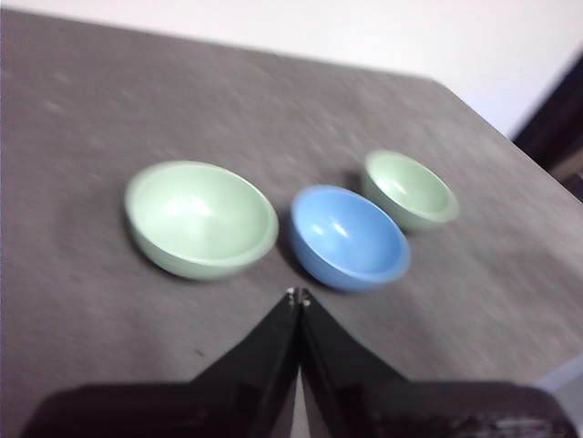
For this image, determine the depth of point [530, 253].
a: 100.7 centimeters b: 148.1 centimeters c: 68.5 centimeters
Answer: c
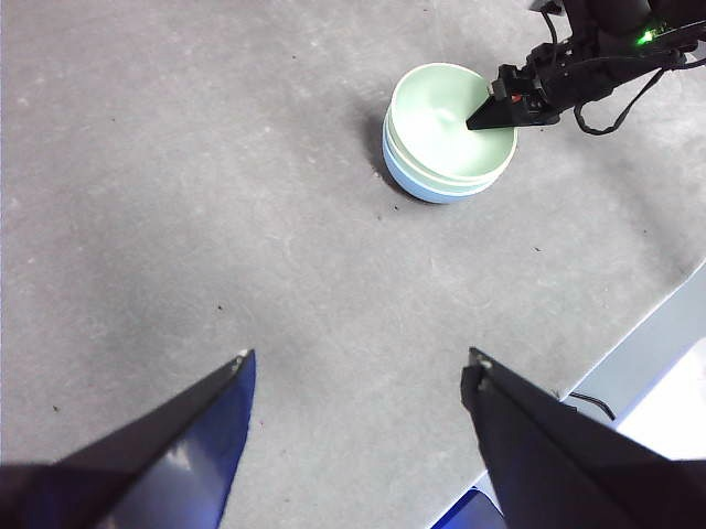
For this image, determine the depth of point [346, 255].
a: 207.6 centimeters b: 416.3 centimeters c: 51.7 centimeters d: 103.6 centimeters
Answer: c
